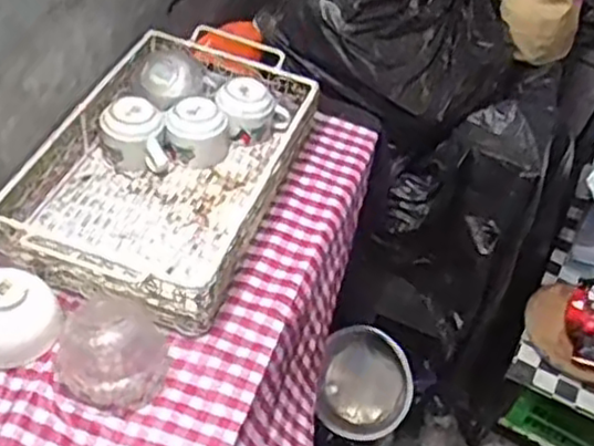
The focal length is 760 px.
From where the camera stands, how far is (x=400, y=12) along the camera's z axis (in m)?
1.15

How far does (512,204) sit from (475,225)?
69 millimetres

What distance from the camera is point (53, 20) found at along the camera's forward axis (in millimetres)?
875

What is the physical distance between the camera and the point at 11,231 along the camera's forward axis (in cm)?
81.5

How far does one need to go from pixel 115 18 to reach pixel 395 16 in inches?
16.18

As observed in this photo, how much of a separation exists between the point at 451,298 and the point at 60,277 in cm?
72.9

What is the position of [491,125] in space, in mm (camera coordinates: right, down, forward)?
(307, -153, 1197)

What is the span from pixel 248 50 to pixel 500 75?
421 mm

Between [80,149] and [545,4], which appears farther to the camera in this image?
[545,4]

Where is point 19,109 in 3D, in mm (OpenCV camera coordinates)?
(-311, -128, 863)

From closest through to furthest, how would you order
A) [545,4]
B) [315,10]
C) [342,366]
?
[315,10] → [545,4] → [342,366]

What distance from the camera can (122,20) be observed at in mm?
1044

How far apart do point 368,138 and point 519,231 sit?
0.29 m

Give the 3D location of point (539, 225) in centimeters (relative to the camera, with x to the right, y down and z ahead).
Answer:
(51.0, 0.5, 159.9)

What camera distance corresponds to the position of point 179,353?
817 millimetres

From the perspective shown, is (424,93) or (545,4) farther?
(545,4)

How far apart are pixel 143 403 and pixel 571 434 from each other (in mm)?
1024

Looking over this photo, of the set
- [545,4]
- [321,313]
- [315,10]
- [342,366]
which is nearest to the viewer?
[321,313]

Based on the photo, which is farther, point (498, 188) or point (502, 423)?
point (502, 423)

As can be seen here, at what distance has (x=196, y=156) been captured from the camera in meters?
1.00

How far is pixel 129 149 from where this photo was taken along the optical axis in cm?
99.7

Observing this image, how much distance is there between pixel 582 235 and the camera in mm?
1431

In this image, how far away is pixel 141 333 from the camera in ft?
2.56
